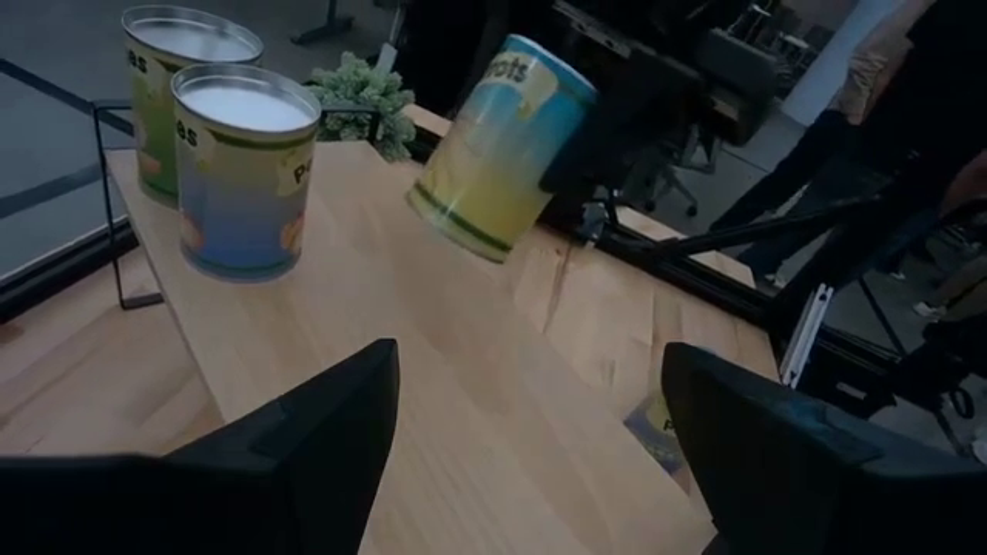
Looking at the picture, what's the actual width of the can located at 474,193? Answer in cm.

I'd estimate 5.5 centimetres.

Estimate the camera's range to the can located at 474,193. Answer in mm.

Around 261 millimetres.

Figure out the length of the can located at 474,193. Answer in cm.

Probably 10.5 centimetres.

